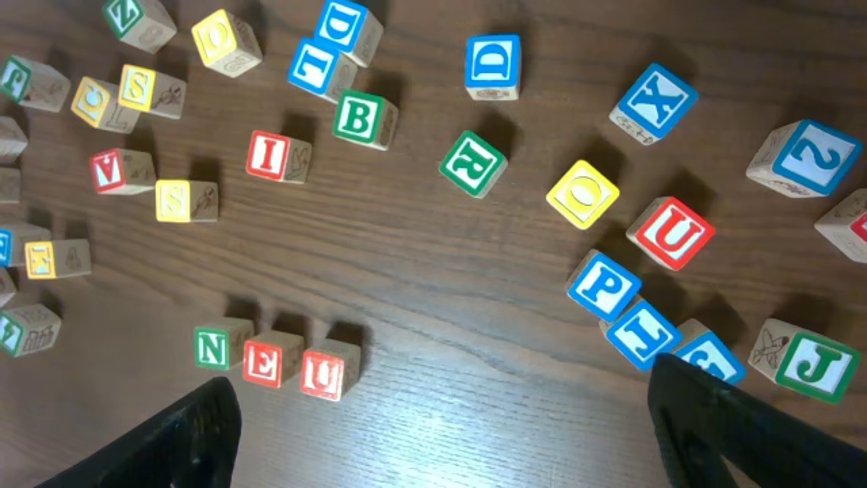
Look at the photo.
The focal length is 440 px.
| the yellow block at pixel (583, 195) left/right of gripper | right |
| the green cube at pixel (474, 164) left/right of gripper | right |
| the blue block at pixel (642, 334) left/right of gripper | right |
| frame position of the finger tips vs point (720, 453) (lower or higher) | higher |
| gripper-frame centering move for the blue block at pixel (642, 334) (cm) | right: 11.8, down: 7.7 |
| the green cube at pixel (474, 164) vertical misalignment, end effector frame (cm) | up: 0.4 |
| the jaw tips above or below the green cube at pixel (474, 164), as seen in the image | below |
